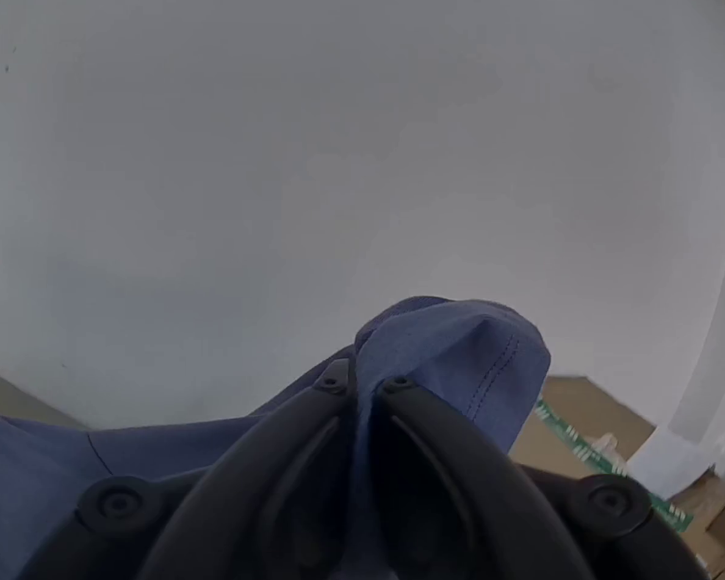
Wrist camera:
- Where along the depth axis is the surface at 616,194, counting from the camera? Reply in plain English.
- The z-distance from the camera to the surface at 616,194 is 768mm.
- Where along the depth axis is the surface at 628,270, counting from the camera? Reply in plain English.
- The z-distance from the camera to the surface at 628,270 is 836mm.
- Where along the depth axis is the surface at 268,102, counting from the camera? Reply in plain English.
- The z-distance from the camera to the surface at 268,102 is 614mm.
